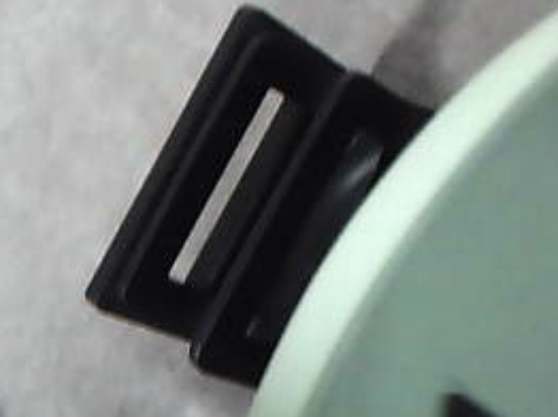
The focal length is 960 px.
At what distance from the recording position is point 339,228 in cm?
31.8

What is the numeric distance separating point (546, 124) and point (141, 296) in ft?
0.695

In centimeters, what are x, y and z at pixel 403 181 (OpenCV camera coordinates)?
(1.5, -0.3, 11.9)

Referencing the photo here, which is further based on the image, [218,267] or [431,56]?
[431,56]

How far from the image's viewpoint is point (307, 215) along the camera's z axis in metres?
0.312

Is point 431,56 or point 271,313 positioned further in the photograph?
point 431,56

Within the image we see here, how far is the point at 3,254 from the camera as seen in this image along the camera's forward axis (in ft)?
1.650

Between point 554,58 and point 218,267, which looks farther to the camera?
point 218,267

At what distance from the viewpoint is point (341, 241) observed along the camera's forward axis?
0.122 meters

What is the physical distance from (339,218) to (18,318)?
22.8 cm

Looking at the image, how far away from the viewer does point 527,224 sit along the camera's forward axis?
0.504 ft

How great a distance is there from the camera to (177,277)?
0.362 m

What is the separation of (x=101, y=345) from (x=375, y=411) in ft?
1.017

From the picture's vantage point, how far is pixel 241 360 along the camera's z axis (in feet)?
1.025

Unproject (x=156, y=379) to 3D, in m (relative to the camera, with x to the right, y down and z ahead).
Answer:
(-0.053, 0.074, 0.410)

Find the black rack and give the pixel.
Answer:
(218, 205)

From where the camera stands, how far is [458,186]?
4.64 inches
